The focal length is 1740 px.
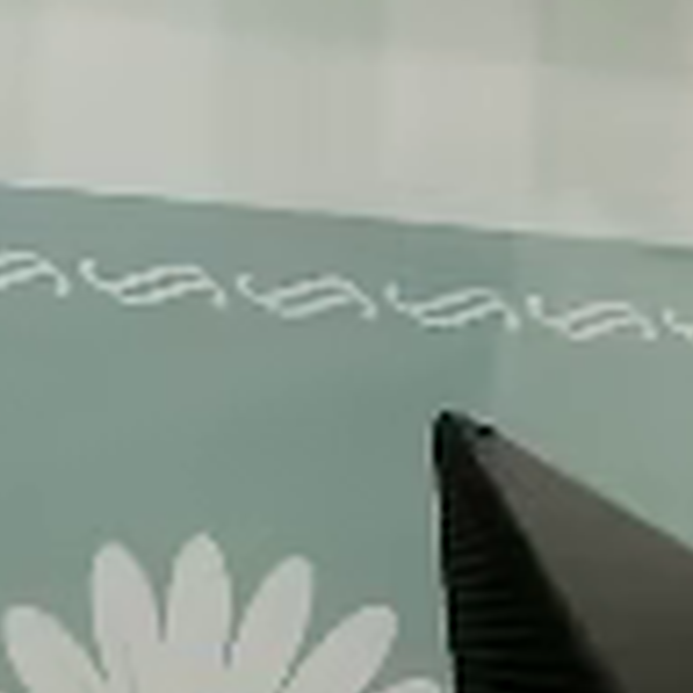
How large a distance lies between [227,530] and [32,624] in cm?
4.5

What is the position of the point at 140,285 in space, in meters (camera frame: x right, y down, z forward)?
(-0.043, -0.013, 0.365)

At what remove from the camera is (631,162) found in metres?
0.41

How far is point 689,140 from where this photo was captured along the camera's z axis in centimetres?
41.6

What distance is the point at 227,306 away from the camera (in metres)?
0.37

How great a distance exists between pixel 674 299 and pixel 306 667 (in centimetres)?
12.2

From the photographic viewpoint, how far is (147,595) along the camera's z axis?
359 millimetres

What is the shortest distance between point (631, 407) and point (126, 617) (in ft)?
0.41

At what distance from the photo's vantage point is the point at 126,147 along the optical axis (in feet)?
1.20

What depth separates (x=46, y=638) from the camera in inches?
13.82

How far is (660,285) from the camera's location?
1.342 ft

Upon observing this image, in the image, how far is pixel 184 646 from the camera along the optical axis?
361 mm

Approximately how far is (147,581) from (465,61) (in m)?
0.14

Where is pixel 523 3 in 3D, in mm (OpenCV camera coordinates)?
(41, -80, 404)

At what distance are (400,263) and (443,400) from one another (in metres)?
0.03

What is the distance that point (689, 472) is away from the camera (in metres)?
0.41

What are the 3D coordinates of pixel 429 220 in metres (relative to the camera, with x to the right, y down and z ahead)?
(0.019, -0.028, 0.390)

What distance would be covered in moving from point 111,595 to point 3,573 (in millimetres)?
23
